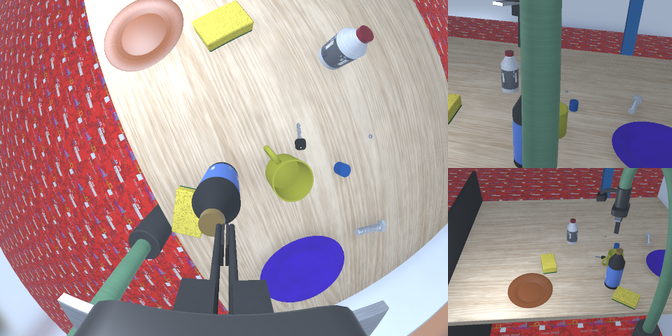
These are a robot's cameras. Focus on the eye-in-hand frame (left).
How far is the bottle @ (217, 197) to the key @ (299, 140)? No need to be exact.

About 0.24 metres

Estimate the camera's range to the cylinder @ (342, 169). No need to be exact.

About 0.37 metres

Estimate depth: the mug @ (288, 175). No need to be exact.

About 0.41 metres

